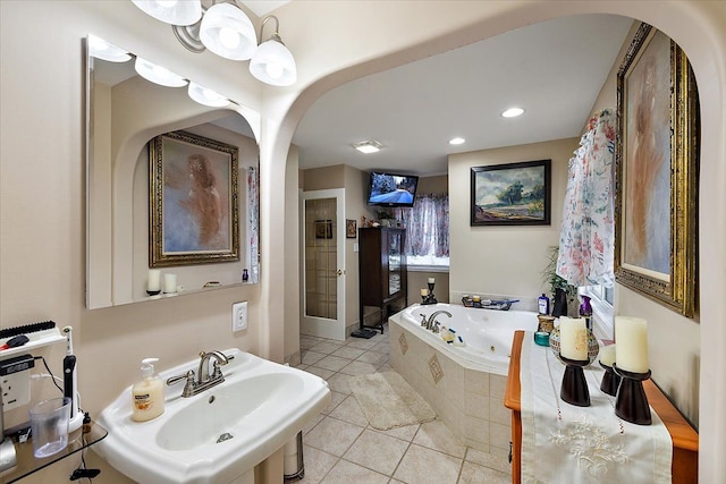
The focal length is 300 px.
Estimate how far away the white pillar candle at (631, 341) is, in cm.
94.2
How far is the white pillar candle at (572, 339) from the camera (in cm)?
109.6
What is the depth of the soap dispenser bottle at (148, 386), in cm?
99.7
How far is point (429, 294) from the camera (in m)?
3.855
